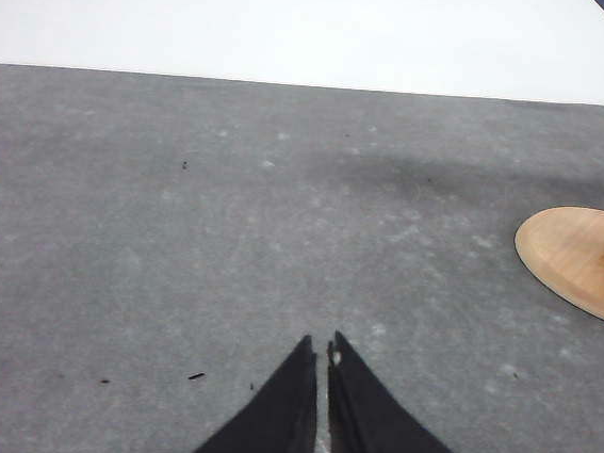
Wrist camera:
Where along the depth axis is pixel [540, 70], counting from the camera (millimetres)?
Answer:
719
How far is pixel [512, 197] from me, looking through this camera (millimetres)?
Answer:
458
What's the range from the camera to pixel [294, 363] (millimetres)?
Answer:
108
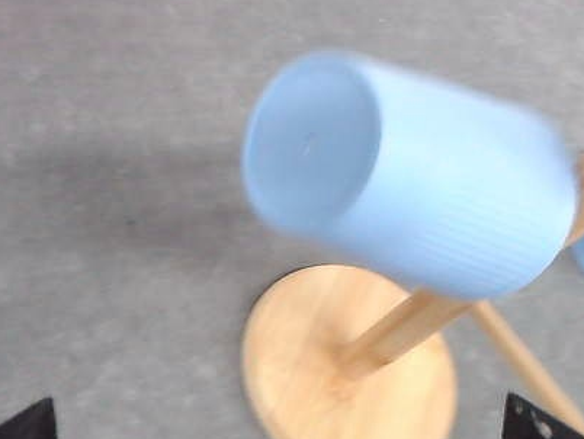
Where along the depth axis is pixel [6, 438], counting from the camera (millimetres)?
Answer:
105
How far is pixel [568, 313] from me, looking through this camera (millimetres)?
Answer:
547
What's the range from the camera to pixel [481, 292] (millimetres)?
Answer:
233
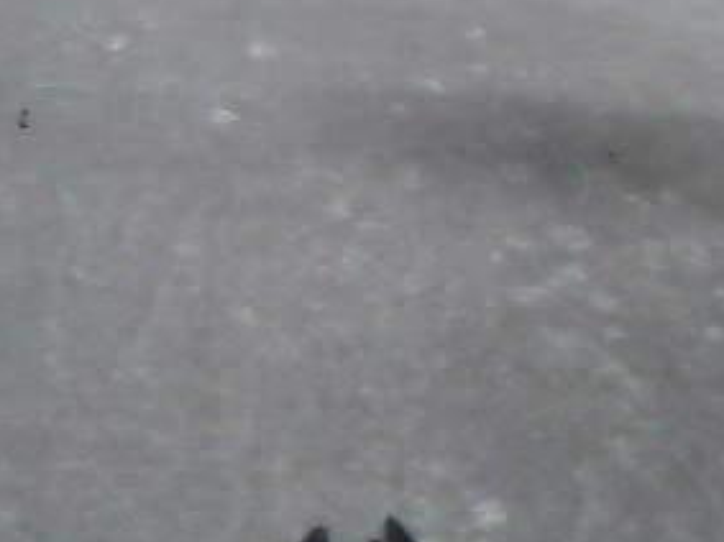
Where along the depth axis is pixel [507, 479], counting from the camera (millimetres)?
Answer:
307
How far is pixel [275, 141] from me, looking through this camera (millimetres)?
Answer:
461
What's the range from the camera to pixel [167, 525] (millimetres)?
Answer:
280
